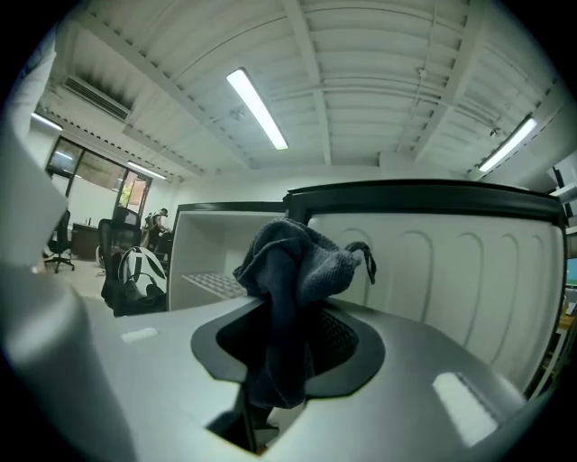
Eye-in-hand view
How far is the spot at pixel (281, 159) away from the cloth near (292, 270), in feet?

I'd say 9.8 feet.

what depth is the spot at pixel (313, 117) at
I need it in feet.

Approximately 5.2 feet.

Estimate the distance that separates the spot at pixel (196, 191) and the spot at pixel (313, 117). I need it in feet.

Roughly 11.7 feet in a straight line.

